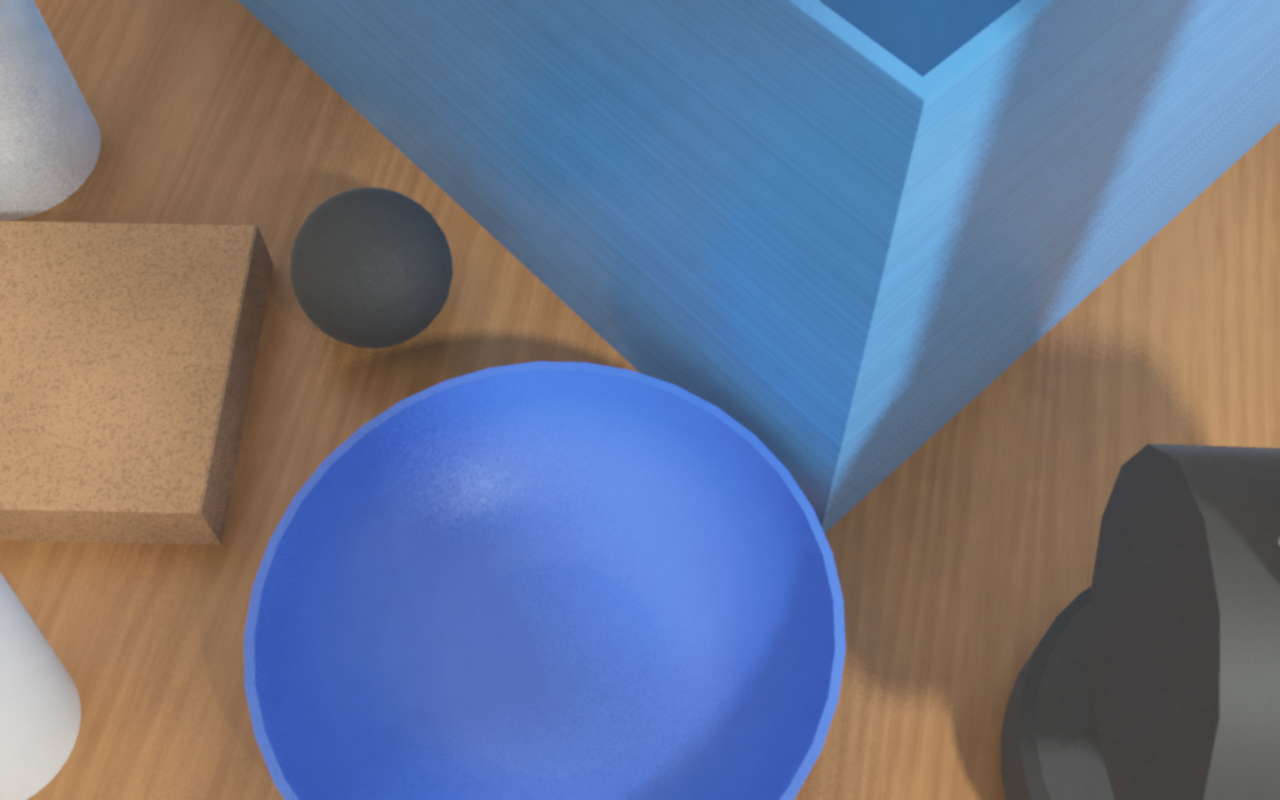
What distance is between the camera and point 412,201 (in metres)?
0.50

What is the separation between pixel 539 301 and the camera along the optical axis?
53.4cm

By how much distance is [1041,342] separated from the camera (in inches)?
20.59

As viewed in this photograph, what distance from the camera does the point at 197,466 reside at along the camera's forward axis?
47.1 cm

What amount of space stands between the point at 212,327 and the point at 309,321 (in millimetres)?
42

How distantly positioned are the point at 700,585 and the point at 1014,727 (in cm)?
10.7

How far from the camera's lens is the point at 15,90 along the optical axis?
1.674 feet

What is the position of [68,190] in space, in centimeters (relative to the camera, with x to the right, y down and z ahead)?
(-22.3, -8.2, 55.8)

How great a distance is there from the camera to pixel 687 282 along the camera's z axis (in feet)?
1.44

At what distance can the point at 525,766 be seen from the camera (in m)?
0.44

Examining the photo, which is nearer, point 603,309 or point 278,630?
point 278,630

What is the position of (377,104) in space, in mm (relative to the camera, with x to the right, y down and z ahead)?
(-102, -115, 556)

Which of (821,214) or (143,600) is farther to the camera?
(143,600)

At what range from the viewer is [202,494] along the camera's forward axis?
466 millimetres

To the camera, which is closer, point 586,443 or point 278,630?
point 278,630

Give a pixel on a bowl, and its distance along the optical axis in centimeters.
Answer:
(546, 602), 47.1 centimeters

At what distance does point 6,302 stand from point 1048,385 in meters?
0.37

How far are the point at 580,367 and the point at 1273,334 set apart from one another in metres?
0.26
